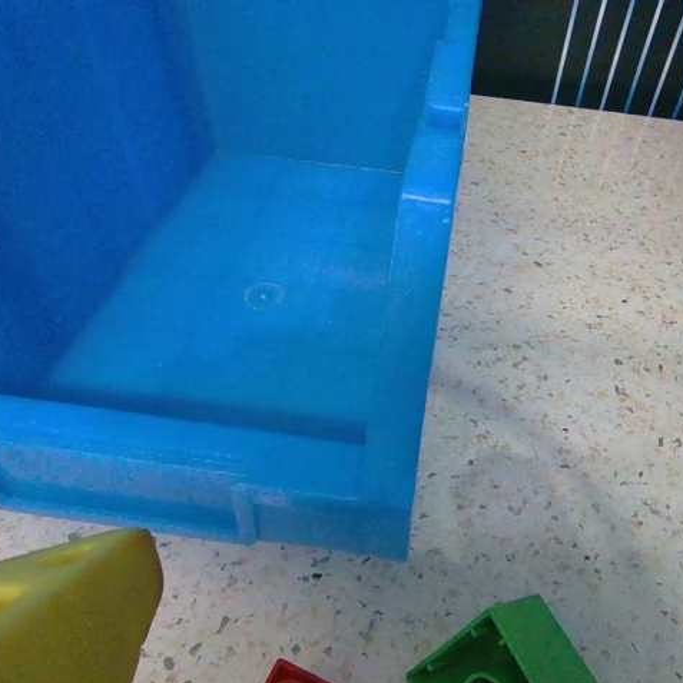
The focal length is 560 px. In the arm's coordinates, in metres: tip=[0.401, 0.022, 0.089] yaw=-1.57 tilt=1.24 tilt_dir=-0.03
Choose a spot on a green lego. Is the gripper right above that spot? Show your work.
Green lego: pixel (484, 647)
Where the gripper would land: (411, 673)
Gap right in the picture ≈ 0.018 m
Gap up in the picture ≈ 0.004 m
Picture right, in the arm's axes = (cos(yaw), sin(yaw)) = (cos(-1.57), sin(-1.57)) = (0.001, -1.000)
Picture up, in the arm's axes = (-sin(yaw), cos(yaw)) = (1.000, 0.001)
Move = gap right × picture right + gap up × picture up = 0.018 × (0.001, -1.000) + 0.004 × (1.000, 0.001) = (0.004, -0.018) m
New position = tip + move = (0.401, 0.022) + (0.004, -0.018) = (0.405, 0.004) m
Length of the move = √(0.004² + (-0.018)²) = 0.018 m
Lined up (within 0.02 m)? 0.018 < 0.02, so yes
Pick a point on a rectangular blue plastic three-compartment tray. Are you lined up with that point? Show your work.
Rectangular blue plastic three-compartment tray: pixel (214, 182)
Where the gripper would land: (411, 673)
Gap right in the picture ≈ -0.110 m
Gap up in the picture ≈ 0.228 m
Picture right, in the arm's axes = (cos(yaw), sin(yaw)) = (cos(-1.57), sin(-1.57)) = (0.001, -1.000)
Picture up, in the arm's axes = (-sin(yaw), cos(yaw)) = (1.000, 0.001)
Move = gap right × picture right + gap up × picture up = -0.110 × (0.001, -1.000) + 0.228 × (1.000, 0.001) = (0.228, 0.110) m
New position = tip + move = (0.401, 0.022) + (0.228, 0.110) = (0.629, 0.132) m
Length of the move = √(0.228² + 0.110²) = 0.253 m
Lined up (within 0.02 m)? 0.253 ≥ 0.02, so no
